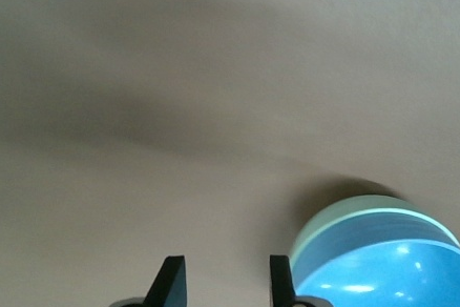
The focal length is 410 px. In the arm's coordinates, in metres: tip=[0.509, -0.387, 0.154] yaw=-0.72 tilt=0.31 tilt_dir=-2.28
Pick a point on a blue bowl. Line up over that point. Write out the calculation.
Blue bowl: at (360, 248)
Spot straight below the gripper: (237, 126)
Gap right in the picture ≈ 0.075 m
Gap up in the picture ≈ -0.041 m
Picture right, in the arm's axes = (cos(yaw), sin(yaw)) = (cos(-0.72), sin(-0.72)) = (0.752, -0.659)
Picture up, in the arm's axes = (-sin(yaw), cos(yaw)) = (0.659, 0.752)
Move = gap right × picture right + gap up × picture up = 0.075 × (0.752, -0.659) + (-0.041) × (0.659, 0.752) = (0.029, -0.080) m
New position = tip + move = (0.509, -0.387) + (0.029, -0.080) = (0.538, -0.467) m
Distance to move = √(0.029² + (-0.080)²) = 0.085 m
Lined up to begin with (within 0.02 m)? 0.085 ≥ 0.02, so no
